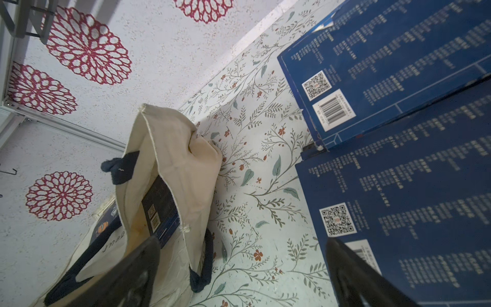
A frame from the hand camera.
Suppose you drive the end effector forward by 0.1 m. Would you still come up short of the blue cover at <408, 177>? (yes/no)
No
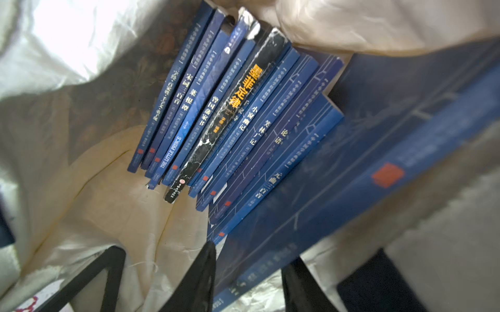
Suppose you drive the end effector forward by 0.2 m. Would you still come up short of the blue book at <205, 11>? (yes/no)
No
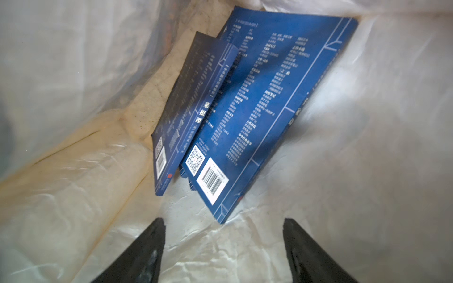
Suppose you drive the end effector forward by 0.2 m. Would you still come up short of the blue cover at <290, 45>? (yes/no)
No
